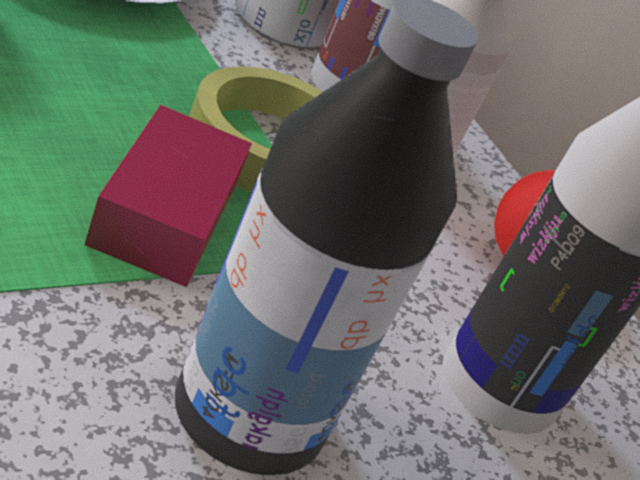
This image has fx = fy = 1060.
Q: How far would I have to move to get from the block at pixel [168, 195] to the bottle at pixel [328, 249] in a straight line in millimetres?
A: 159 mm
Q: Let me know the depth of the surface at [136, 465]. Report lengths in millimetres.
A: 413 mm
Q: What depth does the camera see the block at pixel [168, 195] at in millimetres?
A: 498 mm
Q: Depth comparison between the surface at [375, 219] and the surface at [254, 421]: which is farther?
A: The surface at [254, 421]
